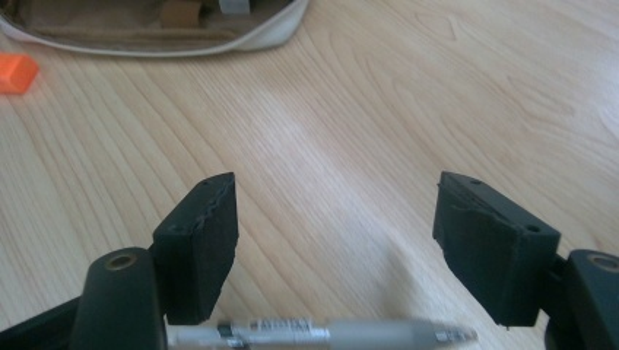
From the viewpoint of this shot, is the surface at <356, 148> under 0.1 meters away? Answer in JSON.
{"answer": false}
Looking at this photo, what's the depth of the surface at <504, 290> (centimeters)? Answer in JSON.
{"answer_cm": 6.6}
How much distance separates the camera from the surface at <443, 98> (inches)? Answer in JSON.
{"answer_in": 6.7}
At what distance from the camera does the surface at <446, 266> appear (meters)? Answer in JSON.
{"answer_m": 0.134}
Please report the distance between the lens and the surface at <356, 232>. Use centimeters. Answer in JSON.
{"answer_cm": 14.2}
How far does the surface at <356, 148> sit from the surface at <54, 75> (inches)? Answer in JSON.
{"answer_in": 7.7}
